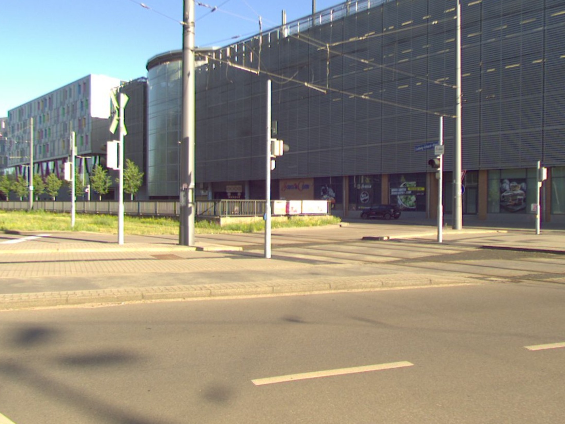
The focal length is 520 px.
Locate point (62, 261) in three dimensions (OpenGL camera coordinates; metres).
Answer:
(-3.75, -0.82, -8.84)

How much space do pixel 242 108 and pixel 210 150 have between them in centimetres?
950

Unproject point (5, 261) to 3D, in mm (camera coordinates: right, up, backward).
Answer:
(-4635, -804, -8670)

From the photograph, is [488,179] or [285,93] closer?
[488,179]

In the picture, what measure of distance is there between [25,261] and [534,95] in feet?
141

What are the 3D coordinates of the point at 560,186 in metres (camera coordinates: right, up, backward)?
(22.37, 1.95, -41.34)

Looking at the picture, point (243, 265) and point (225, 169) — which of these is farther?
point (225, 169)

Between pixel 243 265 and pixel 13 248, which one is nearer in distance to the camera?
pixel 243 265

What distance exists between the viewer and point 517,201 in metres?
43.9

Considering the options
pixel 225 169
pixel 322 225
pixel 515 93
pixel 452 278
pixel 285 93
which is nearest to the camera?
pixel 452 278

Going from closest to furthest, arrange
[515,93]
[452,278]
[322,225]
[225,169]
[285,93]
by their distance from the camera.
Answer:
[452,278] → [322,225] → [515,93] → [285,93] → [225,169]

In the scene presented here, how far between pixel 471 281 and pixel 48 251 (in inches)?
313

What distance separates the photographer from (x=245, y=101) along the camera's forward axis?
236 ft

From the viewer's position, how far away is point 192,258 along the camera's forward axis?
9.69 metres

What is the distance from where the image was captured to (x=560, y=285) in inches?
321

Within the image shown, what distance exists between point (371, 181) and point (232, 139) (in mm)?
24515

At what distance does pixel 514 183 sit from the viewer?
43.9 meters

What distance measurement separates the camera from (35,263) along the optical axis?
8.65 metres

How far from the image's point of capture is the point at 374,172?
5472 cm

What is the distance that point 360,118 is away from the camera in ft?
182

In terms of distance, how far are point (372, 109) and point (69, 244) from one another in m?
46.9

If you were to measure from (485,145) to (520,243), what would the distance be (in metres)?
31.5

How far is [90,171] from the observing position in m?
79.5
